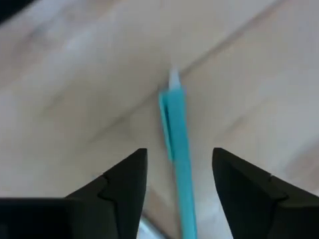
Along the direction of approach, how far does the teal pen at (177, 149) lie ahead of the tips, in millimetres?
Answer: 8 mm
